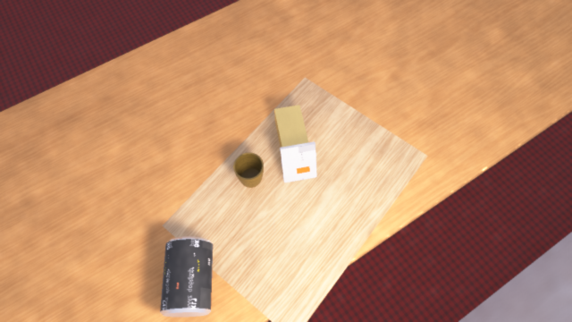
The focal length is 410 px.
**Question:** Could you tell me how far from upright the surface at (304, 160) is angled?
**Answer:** 24 deg.

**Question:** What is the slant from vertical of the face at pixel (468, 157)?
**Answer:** 90 deg.

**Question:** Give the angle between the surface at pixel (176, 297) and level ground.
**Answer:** 10 deg.

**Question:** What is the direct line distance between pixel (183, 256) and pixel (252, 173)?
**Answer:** 0.203 metres.

